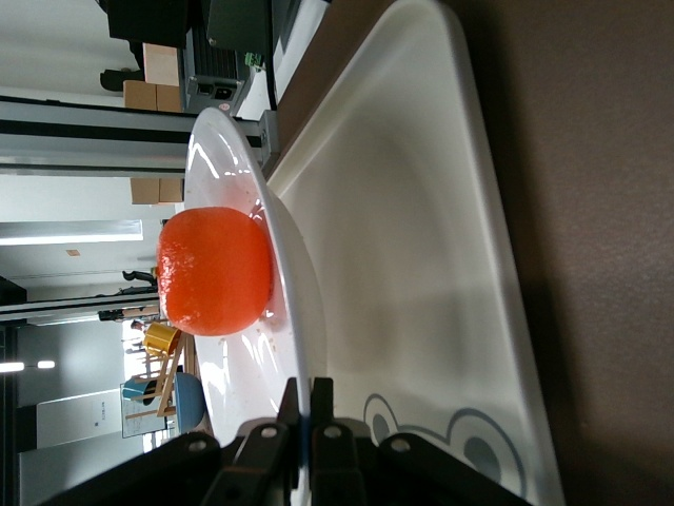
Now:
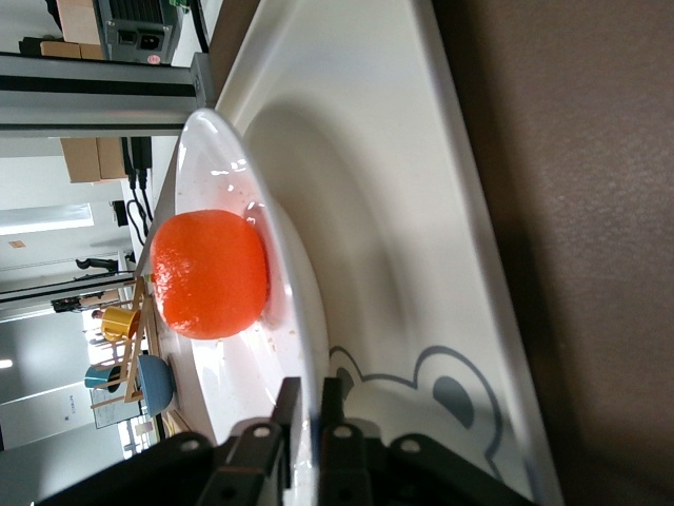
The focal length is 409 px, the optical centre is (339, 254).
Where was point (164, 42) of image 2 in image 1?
[236, 94]
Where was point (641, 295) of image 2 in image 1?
[649, 392]
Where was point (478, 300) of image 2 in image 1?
[508, 373]
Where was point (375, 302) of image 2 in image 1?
[415, 359]
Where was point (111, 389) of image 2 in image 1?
[145, 402]
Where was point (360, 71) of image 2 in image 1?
[416, 158]
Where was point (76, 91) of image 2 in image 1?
[162, 140]
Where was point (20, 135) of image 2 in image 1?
[111, 174]
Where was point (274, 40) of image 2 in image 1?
[340, 116]
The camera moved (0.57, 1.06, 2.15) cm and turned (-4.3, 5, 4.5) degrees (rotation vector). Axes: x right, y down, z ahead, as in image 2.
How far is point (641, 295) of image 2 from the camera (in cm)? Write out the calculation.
In image 1: (649, 392)
Lens distortion: small
Without the rotation = (649, 392) rotated by (4.3, -5, -4.5) degrees = (599, 330)
Parallax in x = 599 - 641 = -42 px
Pixels from centre = 599 - 339 = 260 px
Depth = (focal length · move right - pixels from centre · move ahead) / parallax = (409 · 0.57 - 260 · 2.15) / (-42) = (233.13 - 559) / (-42) = -325.87 / (-42) = 7.8 cm
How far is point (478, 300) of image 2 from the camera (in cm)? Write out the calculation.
In image 1: (508, 373)
Lens distortion: small
Without the rotation = (508, 373) rotated by (4.3, -5, -4.5) degrees = (472, 326)
Parallax in y = 326 - 300 = 26 px
Pixels from centre = 326 - 254 = 72 px
Depth = (focal length · move down - pixels from centre · move ahead) / parallax = (409 · 1.06 - 72 · 2.15) / 26 = (433.54 - 154.8) / 26 = 278.74 / 26 = 10.7 cm
